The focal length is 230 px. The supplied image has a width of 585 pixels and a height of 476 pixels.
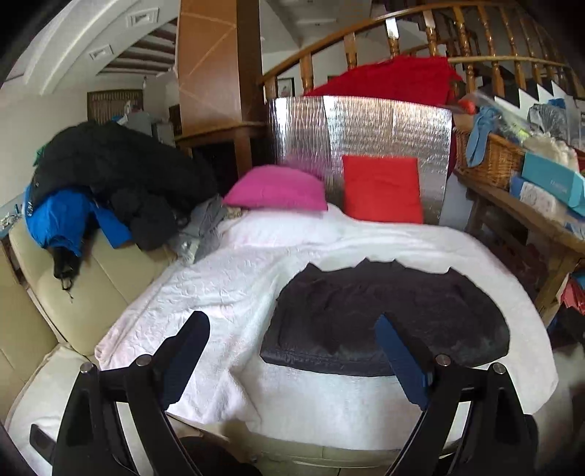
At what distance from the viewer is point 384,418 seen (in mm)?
267

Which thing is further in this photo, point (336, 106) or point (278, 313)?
point (336, 106)

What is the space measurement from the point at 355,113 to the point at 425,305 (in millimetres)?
964

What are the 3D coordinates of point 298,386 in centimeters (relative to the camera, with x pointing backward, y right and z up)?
(-33.2, 1.2, -22.9)

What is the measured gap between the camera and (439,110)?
758mm

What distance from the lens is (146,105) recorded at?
124.93 inches

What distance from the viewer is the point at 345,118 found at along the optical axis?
3.147 ft

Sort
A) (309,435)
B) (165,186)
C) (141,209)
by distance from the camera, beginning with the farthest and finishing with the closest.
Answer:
1. (165,186)
2. (141,209)
3. (309,435)

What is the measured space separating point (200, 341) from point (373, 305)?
0.37m

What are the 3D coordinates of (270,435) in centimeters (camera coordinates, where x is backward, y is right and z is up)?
(-26.8, -3.4, -29.3)

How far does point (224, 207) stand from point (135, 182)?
0.36 meters

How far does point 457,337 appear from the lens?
300 millimetres

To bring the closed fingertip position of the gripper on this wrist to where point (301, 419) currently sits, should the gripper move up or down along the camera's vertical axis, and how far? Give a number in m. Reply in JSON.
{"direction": "down", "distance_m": 0.233}

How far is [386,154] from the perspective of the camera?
999 millimetres

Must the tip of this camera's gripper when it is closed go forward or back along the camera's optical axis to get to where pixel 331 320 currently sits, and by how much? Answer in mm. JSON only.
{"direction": "forward", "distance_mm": 254}

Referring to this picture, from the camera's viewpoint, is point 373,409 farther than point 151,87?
No

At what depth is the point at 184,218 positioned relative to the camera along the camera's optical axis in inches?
28.64

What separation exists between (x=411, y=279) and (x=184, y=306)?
1.880ft

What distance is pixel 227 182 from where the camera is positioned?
1047 mm

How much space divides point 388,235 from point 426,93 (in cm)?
79.5

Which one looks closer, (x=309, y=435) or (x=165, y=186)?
(x=309, y=435)

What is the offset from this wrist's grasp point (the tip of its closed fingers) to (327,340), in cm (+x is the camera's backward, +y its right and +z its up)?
(-21.4, 5.8, -11.0)

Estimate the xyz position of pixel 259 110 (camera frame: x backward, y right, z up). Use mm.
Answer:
(-1025, -174, 754)

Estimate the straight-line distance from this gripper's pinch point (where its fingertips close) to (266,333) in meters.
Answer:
0.27

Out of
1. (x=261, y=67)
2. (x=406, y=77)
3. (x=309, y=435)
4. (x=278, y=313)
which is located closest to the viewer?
(x=309, y=435)

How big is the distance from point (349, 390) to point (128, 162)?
2.592 ft

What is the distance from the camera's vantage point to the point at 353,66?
0.85 metres
